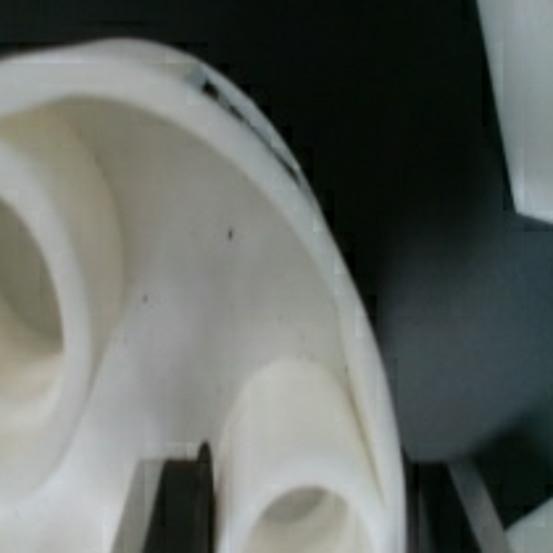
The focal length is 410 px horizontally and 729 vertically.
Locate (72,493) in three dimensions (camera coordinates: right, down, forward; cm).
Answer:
(-4.2, 2.5, 8.6)

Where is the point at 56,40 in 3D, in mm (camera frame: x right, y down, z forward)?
(-43, -26, 80)

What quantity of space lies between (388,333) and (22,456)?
0.075 m

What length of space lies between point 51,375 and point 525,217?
0.103 meters

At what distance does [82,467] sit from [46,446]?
18 mm

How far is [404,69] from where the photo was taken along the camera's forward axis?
0.087m

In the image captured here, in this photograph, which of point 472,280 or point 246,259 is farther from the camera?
point 472,280

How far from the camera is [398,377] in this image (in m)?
0.102

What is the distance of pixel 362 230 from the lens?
9.3cm

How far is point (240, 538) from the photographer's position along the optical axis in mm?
65

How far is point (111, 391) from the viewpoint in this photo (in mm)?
86

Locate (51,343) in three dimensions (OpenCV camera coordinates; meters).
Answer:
(-0.045, 0.008, 0.084)

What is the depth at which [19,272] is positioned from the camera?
0.083 m

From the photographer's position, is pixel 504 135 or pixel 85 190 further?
pixel 504 135

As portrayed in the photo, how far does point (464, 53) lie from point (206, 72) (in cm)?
5.4

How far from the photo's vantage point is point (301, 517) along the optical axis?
8.5 cm

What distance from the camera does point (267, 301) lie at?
0.076 meters

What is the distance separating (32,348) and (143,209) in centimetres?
3.0

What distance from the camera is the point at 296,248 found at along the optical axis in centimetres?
7.4

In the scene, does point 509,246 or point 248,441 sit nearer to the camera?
point 248,441
